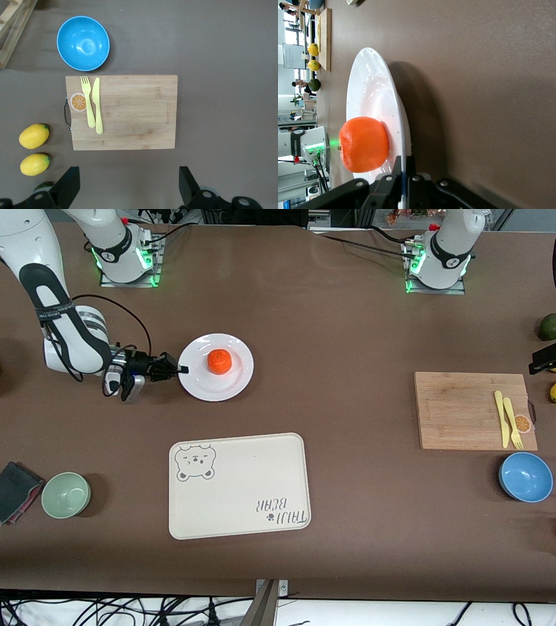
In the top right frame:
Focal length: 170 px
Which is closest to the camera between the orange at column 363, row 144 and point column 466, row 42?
point column 466, row 42

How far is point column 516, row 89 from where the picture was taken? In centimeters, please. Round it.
10

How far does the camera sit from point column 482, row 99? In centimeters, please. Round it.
12

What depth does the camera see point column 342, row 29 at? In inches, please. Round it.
19

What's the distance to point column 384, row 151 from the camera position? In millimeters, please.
211

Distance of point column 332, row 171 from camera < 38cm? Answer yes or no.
no

